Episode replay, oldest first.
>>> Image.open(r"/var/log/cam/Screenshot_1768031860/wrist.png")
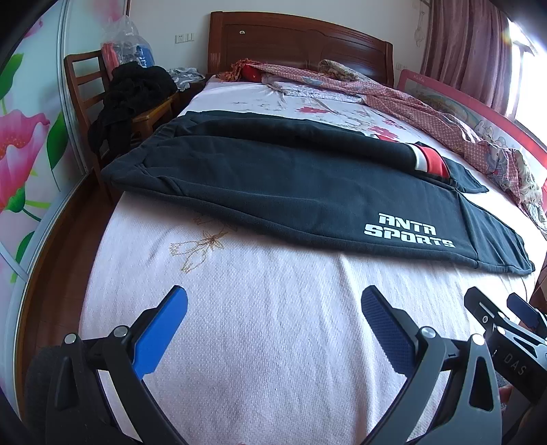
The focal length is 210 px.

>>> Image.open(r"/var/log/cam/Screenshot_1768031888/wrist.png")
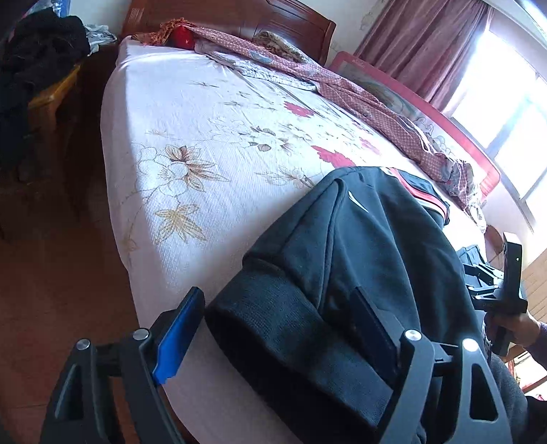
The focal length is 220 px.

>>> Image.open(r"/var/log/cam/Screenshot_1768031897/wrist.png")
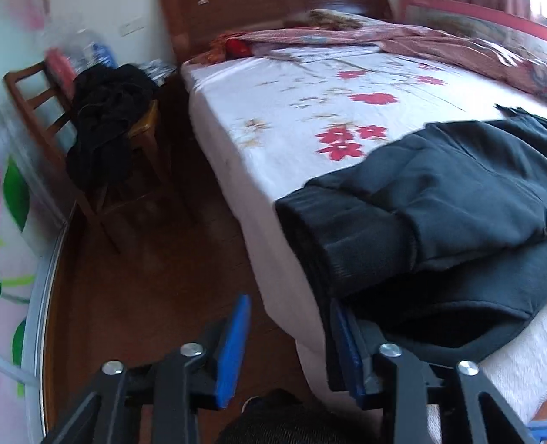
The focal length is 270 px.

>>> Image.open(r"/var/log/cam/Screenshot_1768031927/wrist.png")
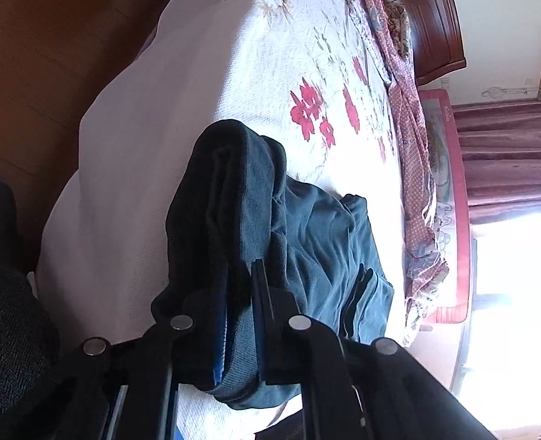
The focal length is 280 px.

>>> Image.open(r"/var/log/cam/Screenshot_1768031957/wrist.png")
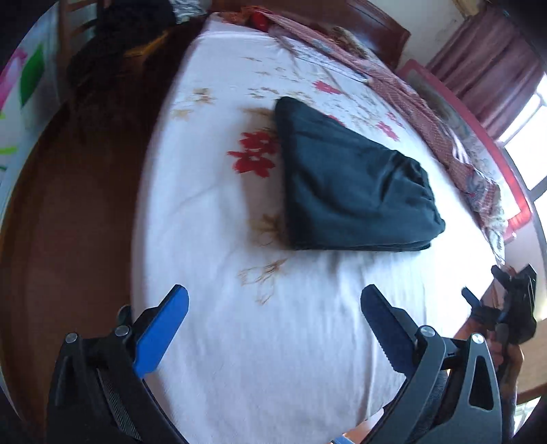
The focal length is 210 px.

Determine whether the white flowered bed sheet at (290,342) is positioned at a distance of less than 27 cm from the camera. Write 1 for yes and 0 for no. 1
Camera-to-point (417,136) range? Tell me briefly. Point (417,136) lies at roughly 72.6 cm from the camera.
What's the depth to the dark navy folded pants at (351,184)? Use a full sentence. The distance between the lens and the dark navy folded pants at (351,184) is 25.1 cm.
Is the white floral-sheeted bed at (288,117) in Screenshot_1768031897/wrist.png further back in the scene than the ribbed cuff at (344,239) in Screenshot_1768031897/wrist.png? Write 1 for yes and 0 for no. 1
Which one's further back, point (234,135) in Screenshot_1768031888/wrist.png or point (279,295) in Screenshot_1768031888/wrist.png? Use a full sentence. As for point (234,135) in Screenshot_1768031888/wrist.png and point (279,295) in Screenshot_1768031888/wrist.png, the farther away is point (234,135) in Screenshot_1768031888/wrist.png.
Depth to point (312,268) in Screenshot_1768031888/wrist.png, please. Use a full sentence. The distance between the camera and point (312,268) in Screenshot_1768031888/wrist.png comes out to 12.4 cm.
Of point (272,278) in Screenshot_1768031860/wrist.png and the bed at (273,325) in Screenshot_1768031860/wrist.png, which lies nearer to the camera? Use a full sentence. Out of point (272,278) in Screenshot_1768031860/wrist.png and the bed at (273,325) in Screenshot_1768031860/wrist.png, closest to the camera is the bed at (273,325) in Screenshot_1768031860/wrist.png.
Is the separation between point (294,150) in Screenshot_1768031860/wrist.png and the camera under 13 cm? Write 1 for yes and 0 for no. 0
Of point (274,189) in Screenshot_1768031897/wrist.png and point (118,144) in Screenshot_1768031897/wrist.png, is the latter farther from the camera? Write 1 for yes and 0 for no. 1
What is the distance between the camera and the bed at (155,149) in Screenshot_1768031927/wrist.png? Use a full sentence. Measured from the camera, the bed at (155,149) in Screenshot_1768031927/wrist.png is 17.5 cm away.
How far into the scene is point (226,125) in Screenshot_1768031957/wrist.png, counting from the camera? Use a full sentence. Measured from the camera, point (226,125) in Screenshot_1768031957/wrist.png is 27.6 cm away.
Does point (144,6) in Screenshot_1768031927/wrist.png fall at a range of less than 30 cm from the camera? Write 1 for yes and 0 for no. 0
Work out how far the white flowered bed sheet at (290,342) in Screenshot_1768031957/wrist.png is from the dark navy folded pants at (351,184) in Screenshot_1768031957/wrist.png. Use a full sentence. The distance separating the white flowered bed sheet at (290,342) in Screenshot_1768031957/wrist.png and the dark navy folded pants at (351,184) in Screenshot_1768031957/wrist.png is roughly 19.7 cm.
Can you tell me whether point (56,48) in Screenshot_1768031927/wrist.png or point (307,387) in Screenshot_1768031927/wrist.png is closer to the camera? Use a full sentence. Between point (56,48) in Screenshot_1768031927/wrist.png and point (307,387) in Screenshot_1768031927/wrist.png, the one more in the foreground is point (307,387) in Screenshot_1768031927/wrist.png.
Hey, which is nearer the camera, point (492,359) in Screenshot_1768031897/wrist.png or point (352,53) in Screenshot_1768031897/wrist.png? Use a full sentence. Depth-wise, of point (492,359) in Screenshot_1768031897/wrist.png and point (352,53) in Screenshot_1768031897/wrist.png, the nearer is point (492,359) in Screenshot_1768031897/wrist.png.
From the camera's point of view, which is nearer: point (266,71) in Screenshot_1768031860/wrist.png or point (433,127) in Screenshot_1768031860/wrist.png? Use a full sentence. Of point (433,127) in Screenshot_1768031860/wrist.png and point (266,71) in Screenshot_1768031860/wrist.png, the one nearer the lens is point (433,127) in Screenshot_1768031860/wrist.png.
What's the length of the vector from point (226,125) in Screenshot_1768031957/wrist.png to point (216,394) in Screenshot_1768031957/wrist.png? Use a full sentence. Measured in 3D, the distance from point (226,125) in Screenshot_1768031957/wrist.png to point (216,394) in Screenshot_1768031957/wrist.png is 32.8 cm.
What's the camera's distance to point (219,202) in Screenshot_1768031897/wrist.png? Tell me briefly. The scene depth at point (219,202) in Screenshot_1768031897/wrist.png is 108.6 cm.
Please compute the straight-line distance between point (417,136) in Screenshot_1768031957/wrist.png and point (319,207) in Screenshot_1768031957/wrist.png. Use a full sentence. Point (319,207) in Screenshot_1768031957/wrist.png lies at a distance from point (417,136) in Screenshot_1768031957/wrist.png of about 89.5 cm.
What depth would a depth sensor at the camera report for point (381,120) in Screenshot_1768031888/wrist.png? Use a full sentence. From the look of it, point (381,120) in Screenshot_1768031888/wrist.png is 87.4 cm from the camera.
